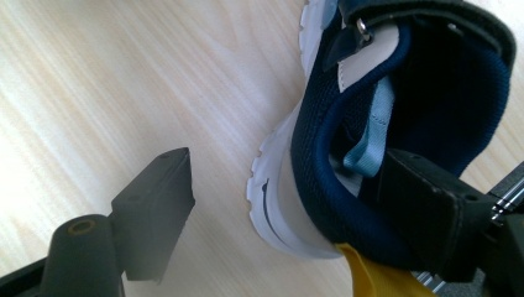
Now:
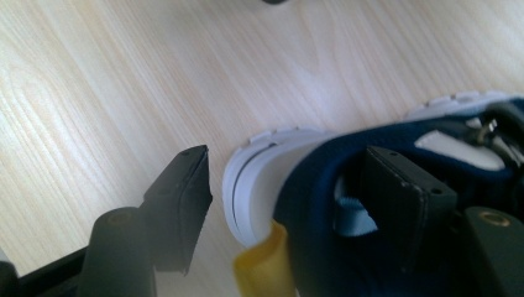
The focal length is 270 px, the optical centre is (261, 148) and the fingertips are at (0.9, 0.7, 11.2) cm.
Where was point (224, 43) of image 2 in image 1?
[137, 23]
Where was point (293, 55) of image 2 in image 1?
[210, 32]
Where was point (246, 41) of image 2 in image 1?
[160, 20]
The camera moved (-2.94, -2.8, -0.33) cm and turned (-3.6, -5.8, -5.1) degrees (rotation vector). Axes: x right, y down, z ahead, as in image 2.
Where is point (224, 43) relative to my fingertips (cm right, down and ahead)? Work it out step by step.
In image 1: (137, 23)
Lens distortion: small
Without the rotation = (137, 23) rotated by (3.6, 5.8, 5.1) degrees = (177, -2)
Parallax in x = 177 − 224 = -47 px
Pixels from centre = 177 − 261 = -84 px
Depth = (focal length × move right − pixels from centre × move ahead) ÷ parallax = (270 × (-2.94) − (-84) × (-0.33)) ÷ (-47) = (-793.8 − 27.72) ÷ (-47) = -821.52 ÷ (-47) = 17.5 cm
Right of the camera = (x − centre x) × depth ÷ focal length = (224 − 261) × 17.5 ÷ 270 = -2.4 cm
Down from the camera = (y − centre y) × depth ÷ focal length = (43 − 148) × 17.5 ÷ 270 = -6.8 cm
From the fingertips = (right, down, depth) − fingertips = (-2.4, -6.8, 17.5) − (0.9, 0.7, 11.2) = (-3.3, -7.5, 6.3) cm
If I closed now, would that point be between the fingertips? no
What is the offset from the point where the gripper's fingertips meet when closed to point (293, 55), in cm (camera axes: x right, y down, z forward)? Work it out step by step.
In image 1: (210, 32)
Lens distortion: small
Without the rotation = (210, 32) rotated by (3.6, 5.8, 5.1) degrees = (248, 10)
Parallax in x = 248 − 293 = -45 px
Pixels from centre = 248 − 261 = -13 px
Depth = (focal length × move right − pixels from centre × move ahead) ÷ parallax = (270 × (-2.94) − (-13) × (-0.33)) ÷ (-45) = (-793.8 − 4.29) ÷ (-45) = -798.09 ÷ (-45) = 17.7 cm
Right of the camera = (x − centre x) × depth ÷ focal length = (293 − 261) × 17.7 ÷ 270 = 2.1 cm
Down from the camera = (y − centre y) × depth ÷ focal length = (55 − 148) × 17.7 ÷ 270 = -6.1 cm
From the fingertips = (right, down, depth) − fingertips = (2.1, -6.1, 17.7) − (0.9, 0.7, 11.2) = (1.2, -6.8, 6.5) cm
If I closed now, would that point be between the fingertips? no
